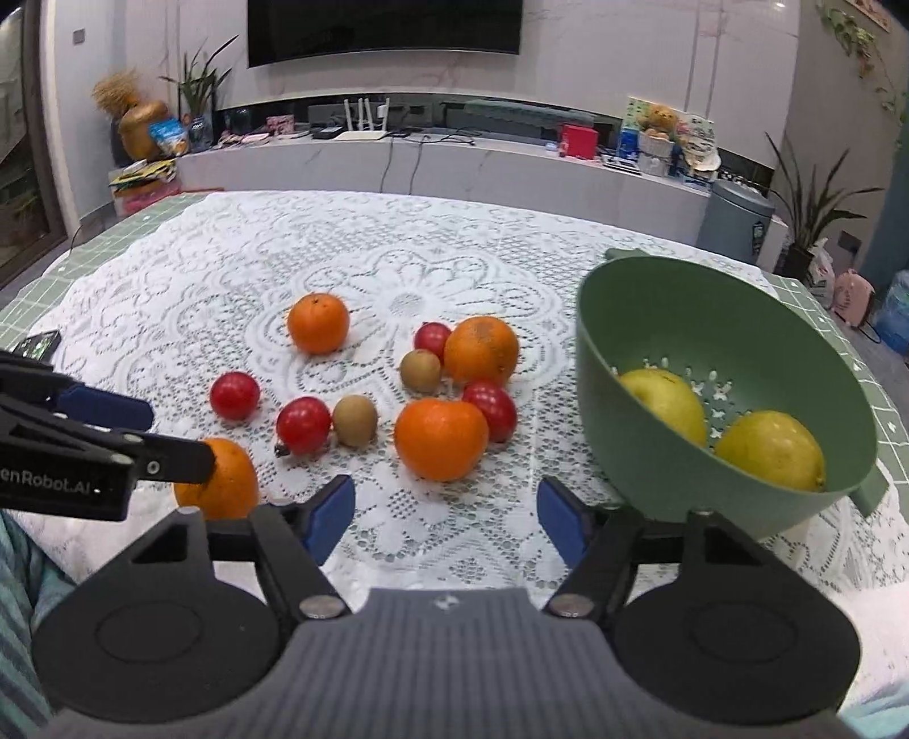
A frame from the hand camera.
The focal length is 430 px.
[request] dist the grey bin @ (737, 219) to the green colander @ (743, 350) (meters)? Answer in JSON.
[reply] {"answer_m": 1.245}
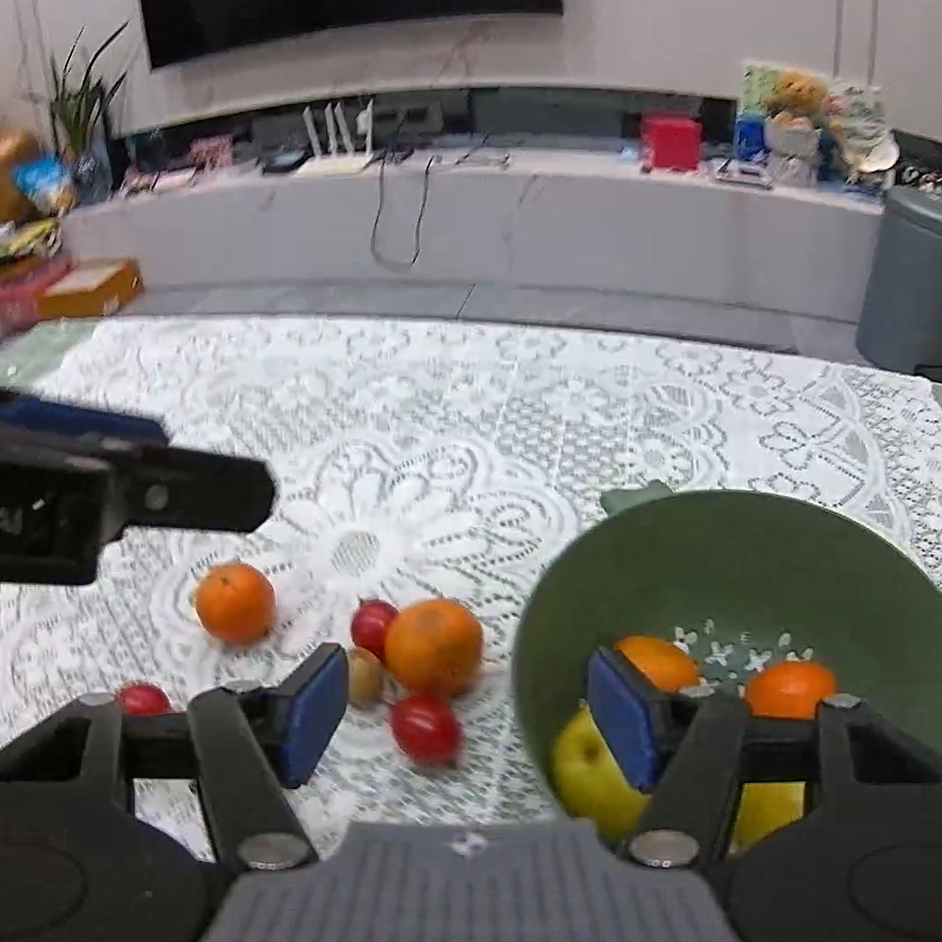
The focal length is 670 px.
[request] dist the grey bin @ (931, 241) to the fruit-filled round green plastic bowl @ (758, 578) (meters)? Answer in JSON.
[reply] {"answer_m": 1.247}
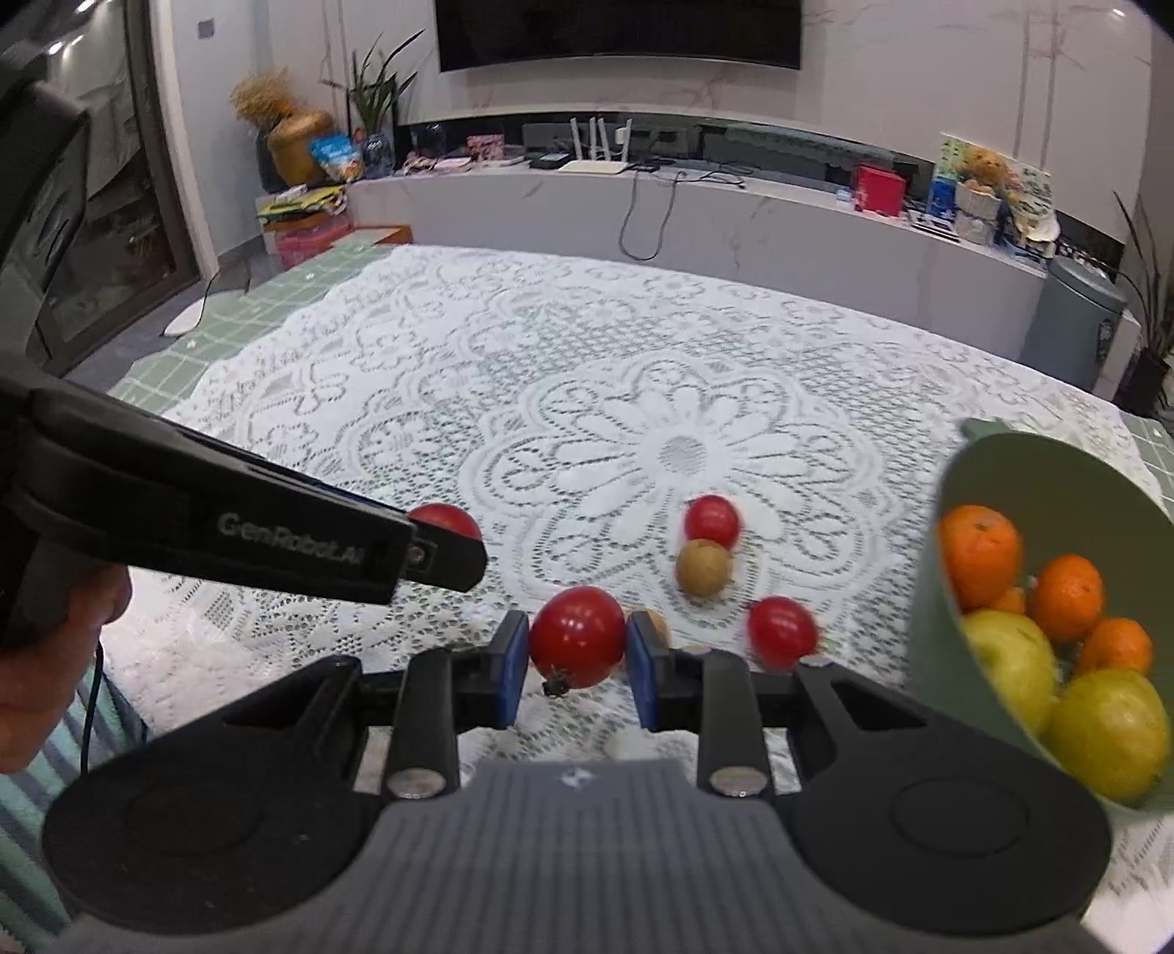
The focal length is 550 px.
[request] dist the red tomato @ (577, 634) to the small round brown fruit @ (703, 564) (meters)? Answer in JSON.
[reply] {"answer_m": 0.112}
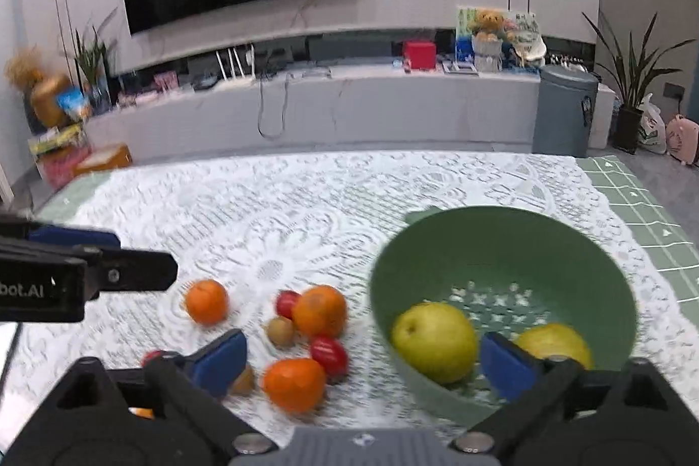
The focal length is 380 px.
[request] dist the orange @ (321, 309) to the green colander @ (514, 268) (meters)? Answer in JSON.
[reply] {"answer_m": 0.181}
